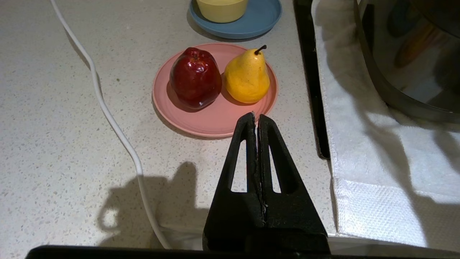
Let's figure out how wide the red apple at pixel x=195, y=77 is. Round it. 3 inches
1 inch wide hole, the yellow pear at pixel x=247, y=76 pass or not no
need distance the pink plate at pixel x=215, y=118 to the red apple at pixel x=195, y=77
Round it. 3 inches
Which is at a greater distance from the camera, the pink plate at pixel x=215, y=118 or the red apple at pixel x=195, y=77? the pink plate
